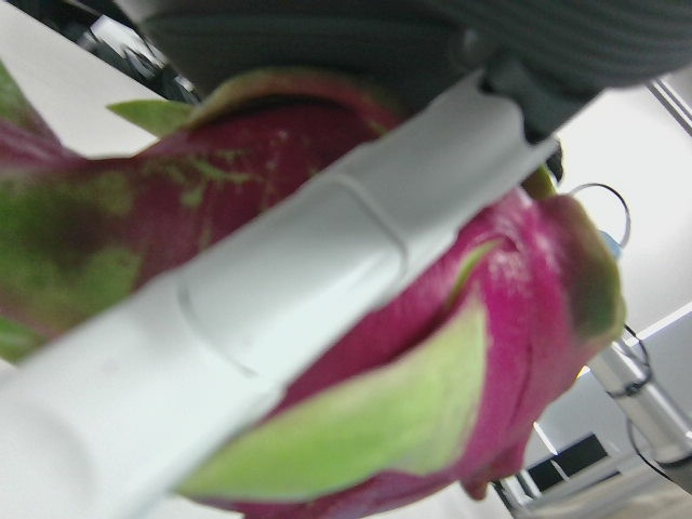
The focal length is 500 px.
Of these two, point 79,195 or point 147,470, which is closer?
point 147,470

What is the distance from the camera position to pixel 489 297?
0.08m

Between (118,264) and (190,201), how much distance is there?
0.01 metres

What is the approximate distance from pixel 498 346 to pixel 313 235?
0.130 ft

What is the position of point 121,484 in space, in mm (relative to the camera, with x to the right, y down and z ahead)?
(-24, 24, 52)

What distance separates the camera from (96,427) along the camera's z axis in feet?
0.17

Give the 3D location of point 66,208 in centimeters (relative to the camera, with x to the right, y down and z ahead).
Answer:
(-4.4, -0.8, 7.8)

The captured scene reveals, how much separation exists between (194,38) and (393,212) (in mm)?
51

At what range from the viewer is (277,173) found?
0.08 m

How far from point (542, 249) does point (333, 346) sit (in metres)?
0.04

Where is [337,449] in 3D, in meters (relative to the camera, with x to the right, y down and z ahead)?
(-0.001, 0.027, 0.071)

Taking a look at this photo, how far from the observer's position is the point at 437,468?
0.08m

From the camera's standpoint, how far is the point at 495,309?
8.2 centimetres

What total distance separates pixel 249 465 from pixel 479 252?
4.7 centimetres

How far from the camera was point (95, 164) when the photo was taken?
0.273ft

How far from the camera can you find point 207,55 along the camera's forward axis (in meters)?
0.09

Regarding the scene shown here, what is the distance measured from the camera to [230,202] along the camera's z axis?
0.08 m

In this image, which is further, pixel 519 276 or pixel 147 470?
pixel 519 276

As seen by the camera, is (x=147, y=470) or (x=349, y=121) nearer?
(x=147, y=470)

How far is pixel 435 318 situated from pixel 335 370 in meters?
0.02

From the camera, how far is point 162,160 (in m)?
0.08
